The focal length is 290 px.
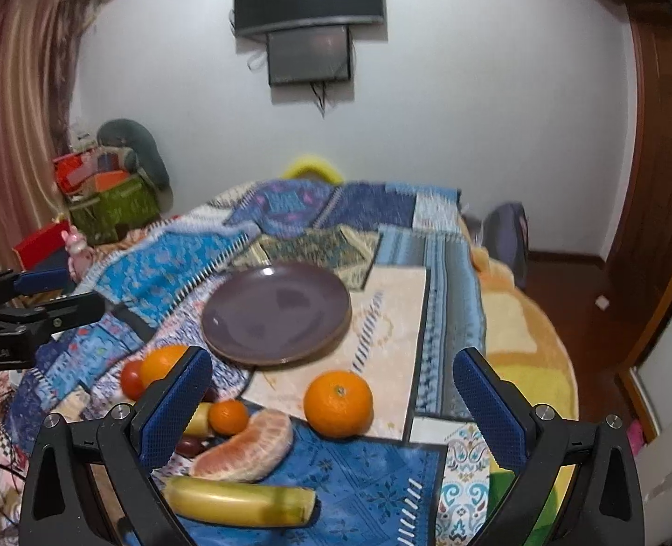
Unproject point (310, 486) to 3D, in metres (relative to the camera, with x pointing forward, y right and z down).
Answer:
(0.190, -0.020, 0.175)

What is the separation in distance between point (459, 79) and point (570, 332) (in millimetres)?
1356

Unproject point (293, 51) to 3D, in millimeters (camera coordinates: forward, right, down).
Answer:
(1028, -189, -1011)

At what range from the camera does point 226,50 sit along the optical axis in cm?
107.4

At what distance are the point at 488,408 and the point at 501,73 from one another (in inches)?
63.15

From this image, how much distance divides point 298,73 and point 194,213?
0.909 m

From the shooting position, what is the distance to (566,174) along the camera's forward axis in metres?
1.225

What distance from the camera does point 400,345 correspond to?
0.327 metres

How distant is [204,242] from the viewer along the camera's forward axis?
0.530 m

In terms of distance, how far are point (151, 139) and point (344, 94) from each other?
1.095 m

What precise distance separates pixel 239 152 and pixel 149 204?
65.1 centimetres

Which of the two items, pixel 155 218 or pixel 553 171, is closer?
pixel 553 171

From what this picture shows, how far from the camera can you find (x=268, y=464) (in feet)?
0.628

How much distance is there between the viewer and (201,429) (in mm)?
210

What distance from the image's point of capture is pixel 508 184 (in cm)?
133.3

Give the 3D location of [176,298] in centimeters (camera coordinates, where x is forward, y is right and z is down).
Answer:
(38.8, -24.0, 3.8)

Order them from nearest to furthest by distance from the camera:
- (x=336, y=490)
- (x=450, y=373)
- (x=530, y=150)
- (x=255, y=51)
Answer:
(x=336, y=490), (x=450, y=373), (x=255, y=51), (x=530, y=150)

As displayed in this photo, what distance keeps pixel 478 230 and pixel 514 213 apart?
0.691 m

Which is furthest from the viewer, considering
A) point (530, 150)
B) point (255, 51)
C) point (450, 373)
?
point (530, 150)

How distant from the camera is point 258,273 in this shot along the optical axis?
41.9 centimetres

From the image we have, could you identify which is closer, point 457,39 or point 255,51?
point 457,39

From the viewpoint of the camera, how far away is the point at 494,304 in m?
0.372

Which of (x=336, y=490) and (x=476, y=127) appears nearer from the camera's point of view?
(x=336, y=490)
